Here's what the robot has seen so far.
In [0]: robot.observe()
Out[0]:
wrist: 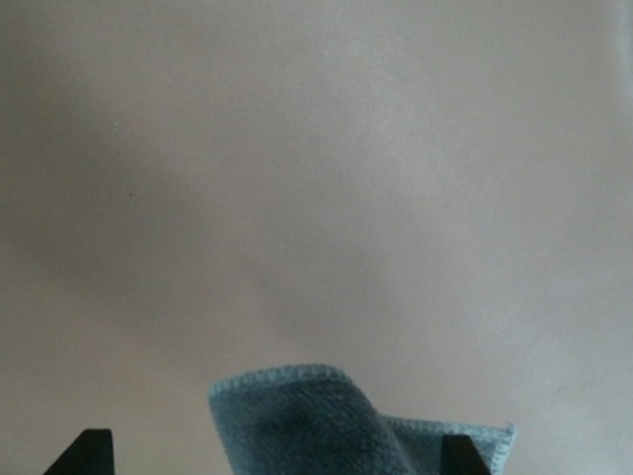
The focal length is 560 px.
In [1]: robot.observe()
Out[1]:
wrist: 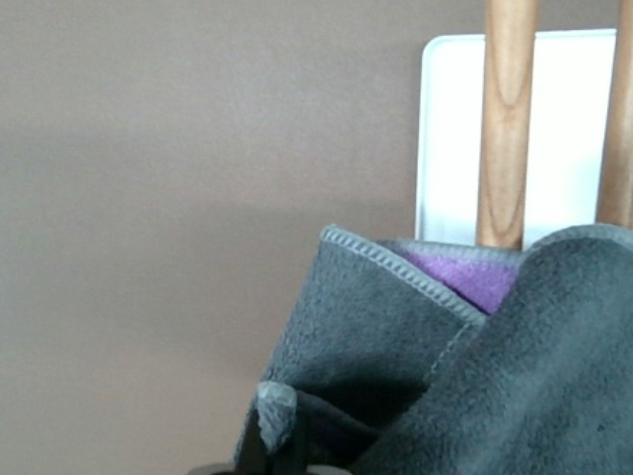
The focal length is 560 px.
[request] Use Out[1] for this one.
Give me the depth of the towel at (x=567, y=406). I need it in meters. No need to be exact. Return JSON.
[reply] {"result_m": 0.17}
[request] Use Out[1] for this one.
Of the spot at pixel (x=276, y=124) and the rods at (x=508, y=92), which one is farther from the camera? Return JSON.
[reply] {"result": "spot at pixel (x=276, y=124)"}
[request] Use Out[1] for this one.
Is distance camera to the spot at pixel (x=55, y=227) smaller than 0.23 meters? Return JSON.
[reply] {"result": false}
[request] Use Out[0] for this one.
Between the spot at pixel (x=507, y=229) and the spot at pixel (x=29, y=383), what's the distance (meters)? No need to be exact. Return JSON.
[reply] {"result_m": 0.50}
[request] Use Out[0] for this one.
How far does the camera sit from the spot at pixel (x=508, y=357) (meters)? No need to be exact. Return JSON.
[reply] {"result_m": 0.69}
